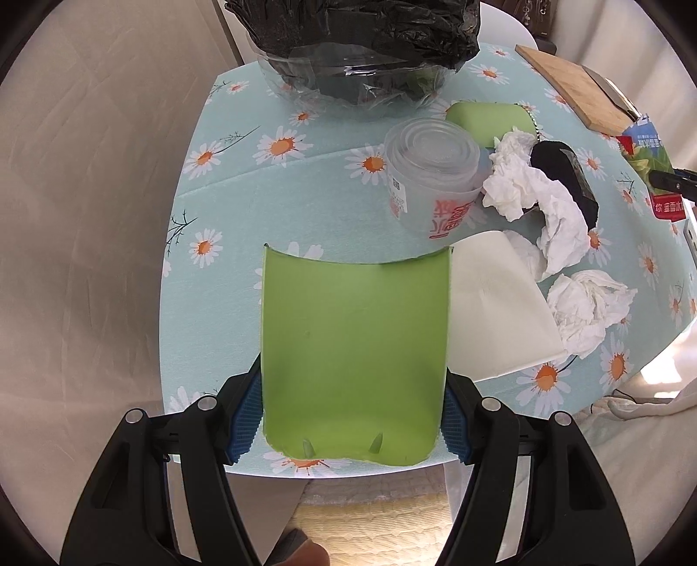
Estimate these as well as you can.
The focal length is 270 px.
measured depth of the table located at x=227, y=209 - 24.0 cm
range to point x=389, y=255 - 20.7 cm
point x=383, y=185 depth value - 22.8 cm
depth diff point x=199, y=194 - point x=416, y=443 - 16.7 cm
